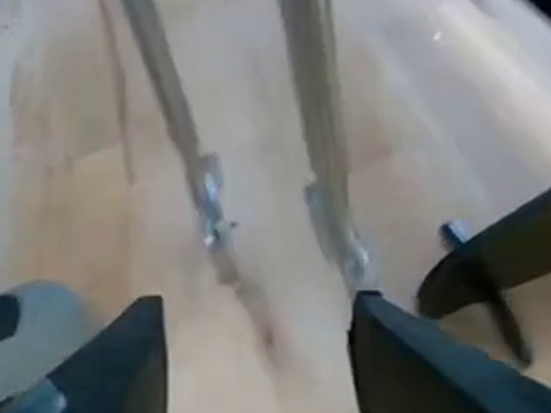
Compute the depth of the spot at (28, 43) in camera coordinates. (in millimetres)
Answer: 268
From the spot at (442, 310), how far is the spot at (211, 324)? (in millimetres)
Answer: 59
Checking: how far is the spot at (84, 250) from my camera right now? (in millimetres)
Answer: 193
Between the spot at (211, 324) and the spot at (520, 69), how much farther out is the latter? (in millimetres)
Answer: 32
